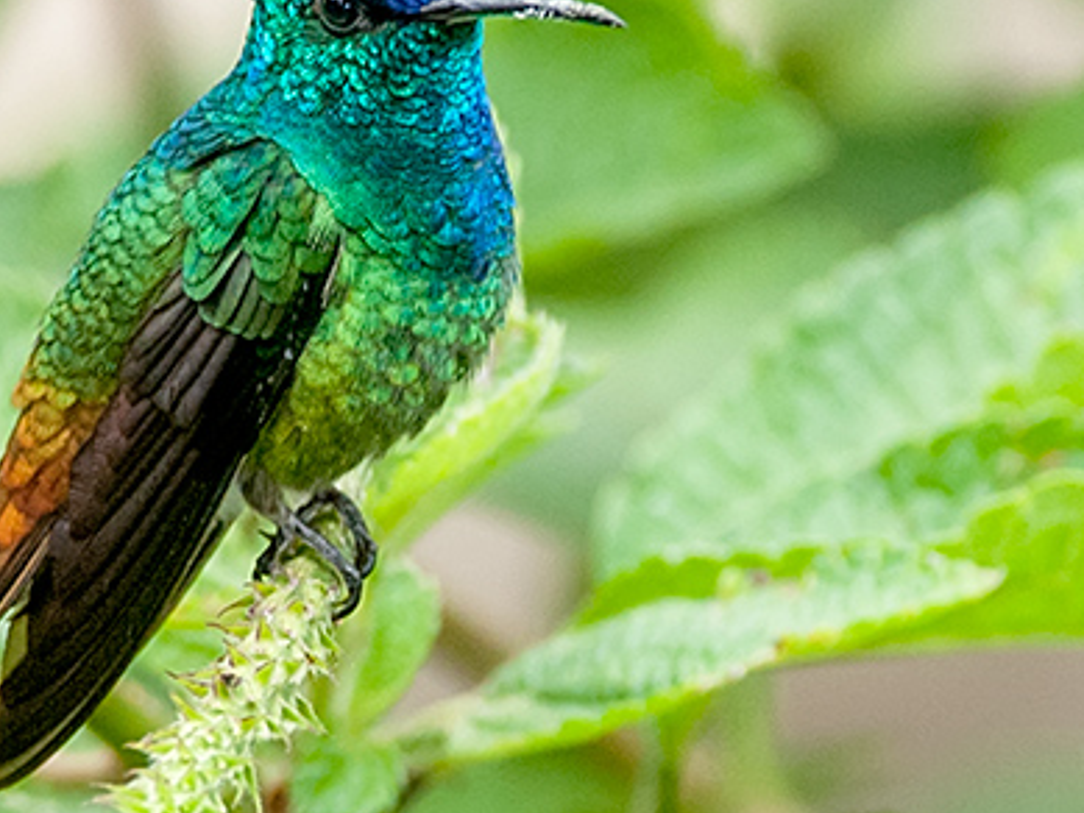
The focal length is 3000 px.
* **direct distance the green leaf at (x=698, y=652)–the hummingbird at (x=246, y=318):** 6.4 centimetres
* **the green leaf at (x=698, y=652) depth (from camera):** 25.8 centimetres
